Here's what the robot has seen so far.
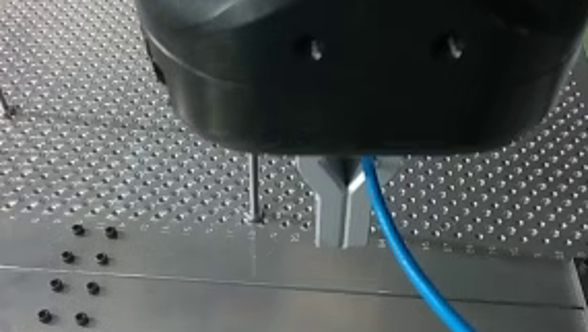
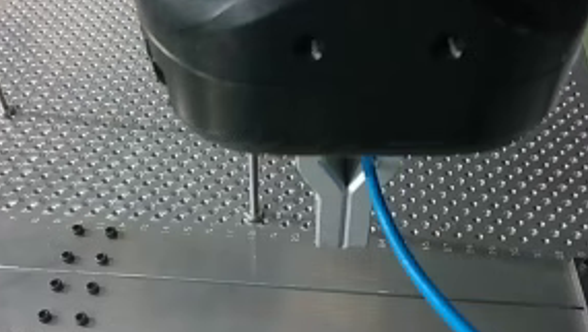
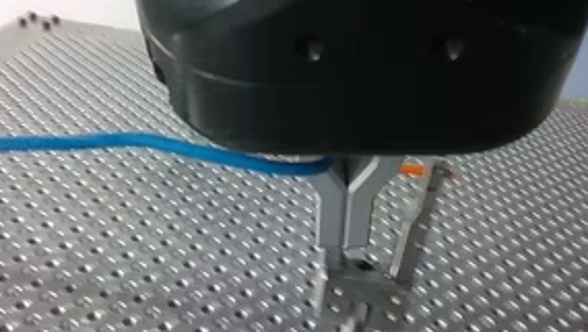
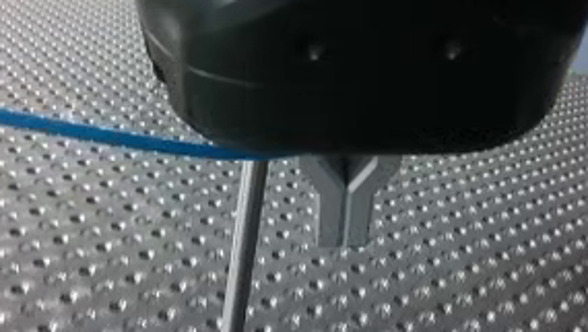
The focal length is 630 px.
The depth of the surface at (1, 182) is 33 centimetres.
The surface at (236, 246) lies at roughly 20 centimetres from the camera.
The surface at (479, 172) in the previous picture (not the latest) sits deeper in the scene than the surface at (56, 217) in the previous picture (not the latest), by 16 centimetres.
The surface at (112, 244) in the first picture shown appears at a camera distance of 56 centimetres.
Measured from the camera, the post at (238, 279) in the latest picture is 20 centimetres away.
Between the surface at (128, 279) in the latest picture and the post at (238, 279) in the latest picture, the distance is 9 centimetres.
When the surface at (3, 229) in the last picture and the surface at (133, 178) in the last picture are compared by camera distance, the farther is the surface at (133, 178) in the last picture.
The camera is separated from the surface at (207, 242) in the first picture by 57 centimetres.
